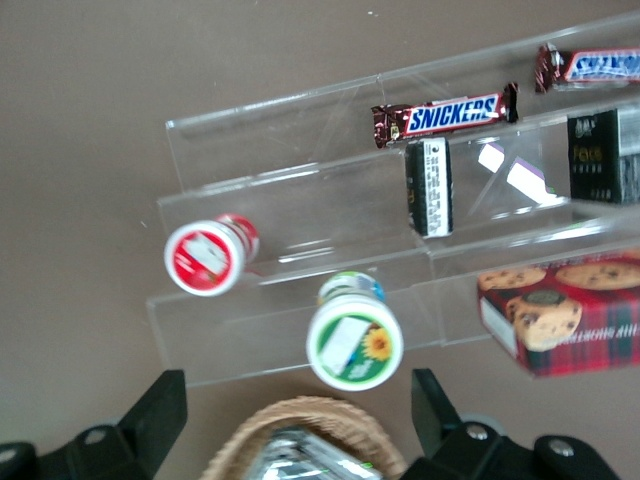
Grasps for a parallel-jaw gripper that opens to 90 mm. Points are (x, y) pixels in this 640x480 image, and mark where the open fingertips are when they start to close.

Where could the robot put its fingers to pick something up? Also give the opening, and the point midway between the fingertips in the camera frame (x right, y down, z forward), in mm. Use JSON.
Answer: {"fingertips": [[188, 211], [241, 293]], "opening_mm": 78, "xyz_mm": [-88, 10, 310]}

